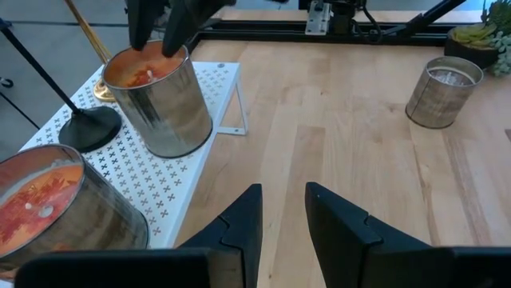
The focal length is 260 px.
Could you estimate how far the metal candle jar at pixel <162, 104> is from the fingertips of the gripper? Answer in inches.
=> Close to 5.7 inches.
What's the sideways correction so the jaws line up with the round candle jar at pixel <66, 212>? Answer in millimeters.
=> Best guess: 110 millimeters left.
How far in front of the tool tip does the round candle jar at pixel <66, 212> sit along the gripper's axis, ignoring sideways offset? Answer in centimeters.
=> Around 1.7 centimeters to go.
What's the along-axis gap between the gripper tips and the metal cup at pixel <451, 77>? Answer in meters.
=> Close to 0.317 meters.
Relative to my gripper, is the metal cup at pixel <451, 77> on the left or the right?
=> I'd say right.
